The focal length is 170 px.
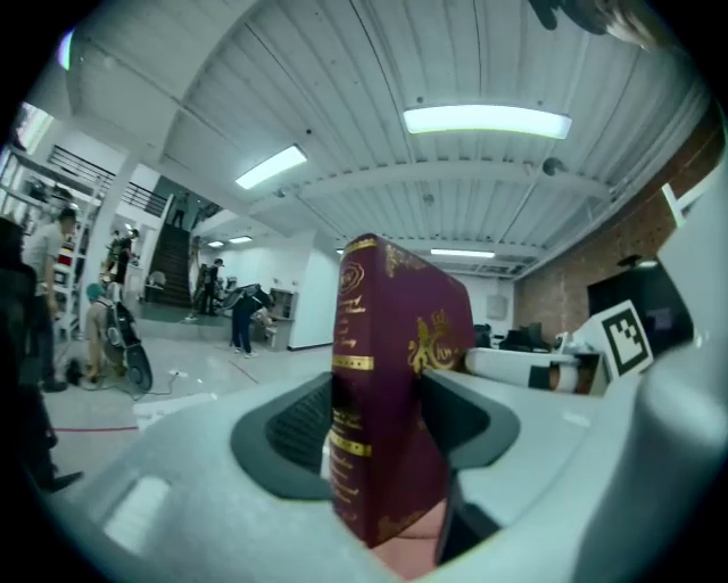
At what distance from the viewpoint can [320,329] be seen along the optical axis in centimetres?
429.6

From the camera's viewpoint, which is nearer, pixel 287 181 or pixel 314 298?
pixel 287 181

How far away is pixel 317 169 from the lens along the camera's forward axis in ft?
6.55

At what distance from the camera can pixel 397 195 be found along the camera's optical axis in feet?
7.78

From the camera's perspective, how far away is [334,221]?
3441 millimetres

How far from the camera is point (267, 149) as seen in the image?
162.1 cm

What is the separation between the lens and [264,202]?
9.041 feet

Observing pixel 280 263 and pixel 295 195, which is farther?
pixel 280 263

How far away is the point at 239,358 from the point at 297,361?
1027 mm

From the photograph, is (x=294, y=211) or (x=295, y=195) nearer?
(x=295, y=195)

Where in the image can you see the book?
(391, 411)

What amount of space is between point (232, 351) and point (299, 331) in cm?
145.8

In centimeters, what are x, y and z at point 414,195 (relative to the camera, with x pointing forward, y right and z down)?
(230.7, 60.0, -136.3)

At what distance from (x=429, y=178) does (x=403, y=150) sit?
419 mm

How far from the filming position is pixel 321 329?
14.176 feet

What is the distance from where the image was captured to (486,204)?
2.11m

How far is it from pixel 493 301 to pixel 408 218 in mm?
3280

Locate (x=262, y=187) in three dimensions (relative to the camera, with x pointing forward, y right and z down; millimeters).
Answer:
(2399, -1908, -1734)
